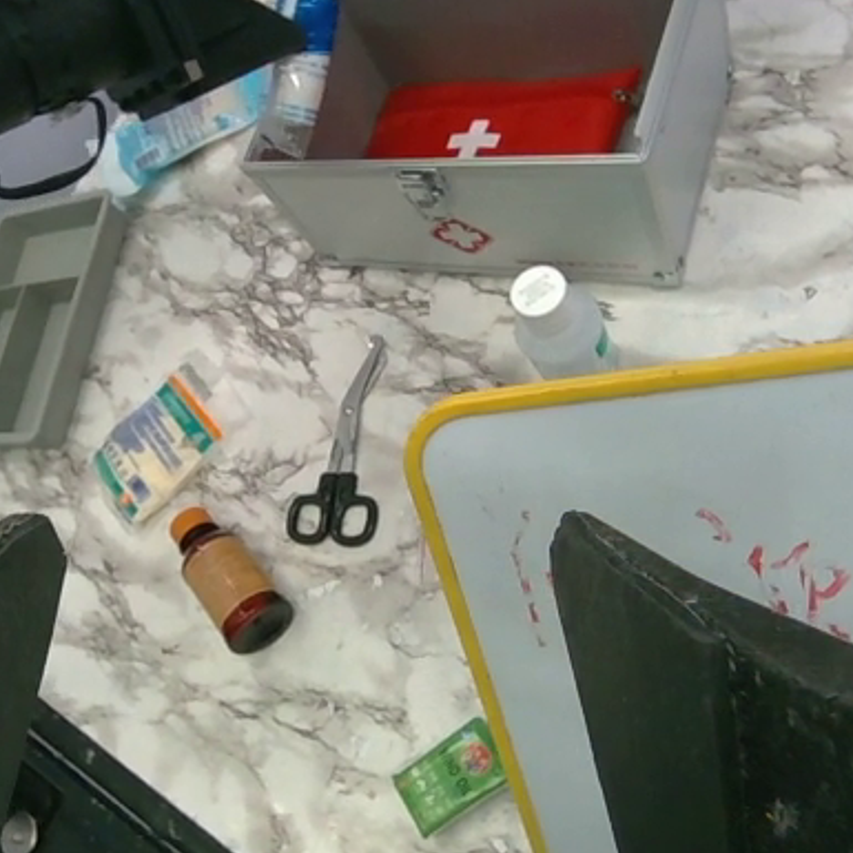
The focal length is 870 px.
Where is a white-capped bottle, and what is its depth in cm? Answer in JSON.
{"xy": [561, 331], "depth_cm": 44.0}
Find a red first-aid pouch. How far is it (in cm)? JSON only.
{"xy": [557, 116], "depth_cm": 56.2}
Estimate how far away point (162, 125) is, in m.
0.773
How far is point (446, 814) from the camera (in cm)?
43.2
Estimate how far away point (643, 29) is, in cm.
53.2
